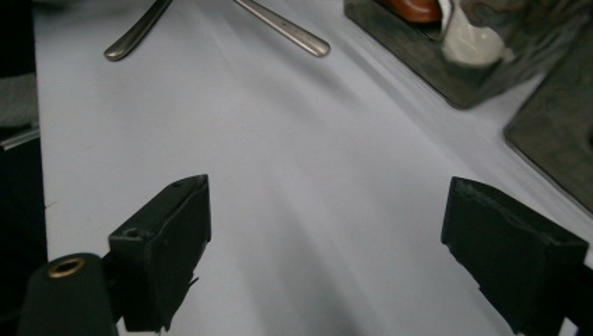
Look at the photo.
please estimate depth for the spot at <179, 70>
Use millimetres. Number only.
249
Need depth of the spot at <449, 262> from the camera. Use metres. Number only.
0.149
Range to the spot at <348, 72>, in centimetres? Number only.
23.2
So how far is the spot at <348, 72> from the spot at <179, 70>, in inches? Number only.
5.4
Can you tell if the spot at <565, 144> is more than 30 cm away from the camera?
No.
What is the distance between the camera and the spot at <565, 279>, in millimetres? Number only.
62
